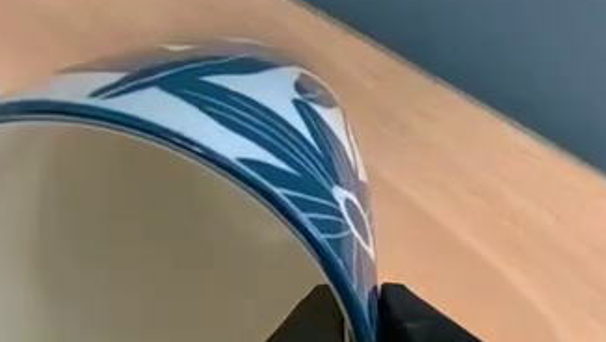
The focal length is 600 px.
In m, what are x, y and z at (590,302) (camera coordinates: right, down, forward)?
(0.103, 0.047, 0.212)

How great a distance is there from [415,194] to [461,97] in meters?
0.035

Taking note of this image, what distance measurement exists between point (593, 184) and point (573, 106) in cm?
4.6

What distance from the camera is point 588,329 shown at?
215mm

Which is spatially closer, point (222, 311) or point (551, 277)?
point (222, 311)

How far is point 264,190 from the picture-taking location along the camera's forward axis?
0.083m

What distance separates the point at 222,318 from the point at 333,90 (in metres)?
0.085

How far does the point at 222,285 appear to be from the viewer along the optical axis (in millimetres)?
141

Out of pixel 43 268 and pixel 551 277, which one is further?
pixel 551 277

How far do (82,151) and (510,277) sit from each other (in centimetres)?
15.2

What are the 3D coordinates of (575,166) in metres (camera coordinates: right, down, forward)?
(0.089, -0.001, 0.197)

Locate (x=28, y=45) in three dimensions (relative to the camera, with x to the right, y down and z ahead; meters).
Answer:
(-0.085, -0.039, 0.194)

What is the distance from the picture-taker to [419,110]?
19.5 cm

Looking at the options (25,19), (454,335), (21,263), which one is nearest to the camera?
(454,335)

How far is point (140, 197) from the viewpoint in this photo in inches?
5.38

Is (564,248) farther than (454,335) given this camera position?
Yes

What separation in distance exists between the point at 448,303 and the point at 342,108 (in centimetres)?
8.2

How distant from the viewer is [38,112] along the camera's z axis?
0.284 ft

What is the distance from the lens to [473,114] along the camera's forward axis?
0.194 m

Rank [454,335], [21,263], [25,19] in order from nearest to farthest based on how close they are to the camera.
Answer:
[454,335] < [21,263] < [25,19]

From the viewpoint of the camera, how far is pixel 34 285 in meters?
0.126

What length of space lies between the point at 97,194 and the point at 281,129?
0.050m

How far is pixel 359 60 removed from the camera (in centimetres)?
19.1
